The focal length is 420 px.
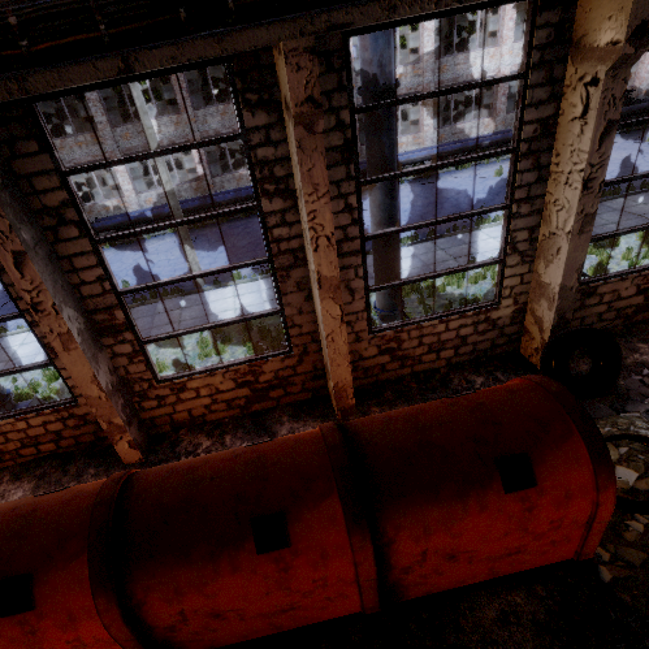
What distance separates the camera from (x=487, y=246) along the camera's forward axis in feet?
52.4

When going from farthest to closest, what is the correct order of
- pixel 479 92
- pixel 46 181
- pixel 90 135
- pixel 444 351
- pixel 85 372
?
pixel 479 92
pixel 90 135
pixel 444 351
pixel 85 372
pixel 46 181

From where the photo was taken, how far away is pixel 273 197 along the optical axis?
23.0 ft

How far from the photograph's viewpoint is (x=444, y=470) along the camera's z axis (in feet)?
16.4

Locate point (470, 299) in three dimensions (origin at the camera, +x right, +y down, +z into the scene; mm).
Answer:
(4133, -668, 12364)

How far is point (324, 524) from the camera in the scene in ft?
15.5

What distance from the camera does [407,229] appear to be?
25.8 feet

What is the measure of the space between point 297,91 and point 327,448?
14.9 ft

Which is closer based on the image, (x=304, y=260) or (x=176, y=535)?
(x=176, y=535)

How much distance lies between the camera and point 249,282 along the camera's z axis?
53.2 feet

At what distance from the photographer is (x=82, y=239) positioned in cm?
664

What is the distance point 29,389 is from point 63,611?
913cm

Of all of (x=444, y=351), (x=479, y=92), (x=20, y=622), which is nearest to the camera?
(x=20, y=622)

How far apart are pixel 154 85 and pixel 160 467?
54664 millimetres

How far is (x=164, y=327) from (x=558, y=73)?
12255 millimetres

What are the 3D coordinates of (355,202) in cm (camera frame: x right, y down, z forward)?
(51, -207, 736)

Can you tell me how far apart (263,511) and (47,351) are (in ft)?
18.1

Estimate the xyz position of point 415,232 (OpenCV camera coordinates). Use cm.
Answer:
(351, -358, 1697)

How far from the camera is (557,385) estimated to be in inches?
225

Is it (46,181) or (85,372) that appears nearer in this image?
(46,181)

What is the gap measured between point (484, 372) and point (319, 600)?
6092mm

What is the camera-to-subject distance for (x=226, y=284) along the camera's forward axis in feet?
53.2

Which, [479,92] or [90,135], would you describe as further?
[479,92]
